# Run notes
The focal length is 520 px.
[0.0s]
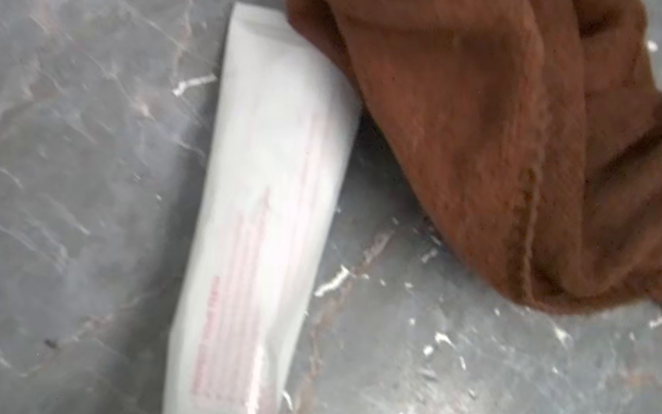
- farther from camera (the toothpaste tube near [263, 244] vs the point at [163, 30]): point at [163, 30]
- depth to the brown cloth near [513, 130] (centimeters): 15
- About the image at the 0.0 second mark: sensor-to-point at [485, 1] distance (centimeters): 14
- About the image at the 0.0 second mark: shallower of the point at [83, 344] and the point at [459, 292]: point at [83, 344]
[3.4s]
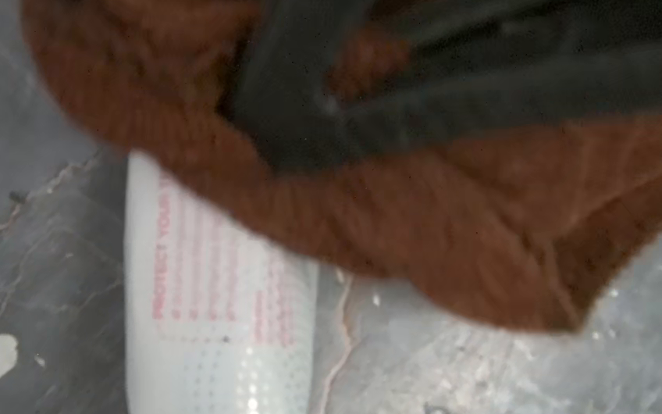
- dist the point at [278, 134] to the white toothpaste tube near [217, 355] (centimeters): 3
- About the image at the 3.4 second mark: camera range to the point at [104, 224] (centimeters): 10
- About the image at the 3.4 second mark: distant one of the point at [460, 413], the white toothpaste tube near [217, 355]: point at [460, 413]
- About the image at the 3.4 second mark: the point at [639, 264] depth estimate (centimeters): 13
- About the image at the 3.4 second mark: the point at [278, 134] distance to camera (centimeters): 8
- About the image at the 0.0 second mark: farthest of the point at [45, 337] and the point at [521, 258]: point at [521, 258]
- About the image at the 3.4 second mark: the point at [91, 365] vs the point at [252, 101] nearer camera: point at [252, 101]
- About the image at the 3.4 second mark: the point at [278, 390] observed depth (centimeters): 8
